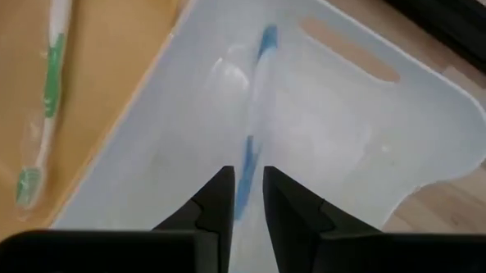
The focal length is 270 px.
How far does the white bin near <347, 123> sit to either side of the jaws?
Right: 7.5 cm.
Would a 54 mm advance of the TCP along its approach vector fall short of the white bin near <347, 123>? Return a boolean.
True
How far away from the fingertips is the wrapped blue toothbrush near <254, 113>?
8.0 cm.
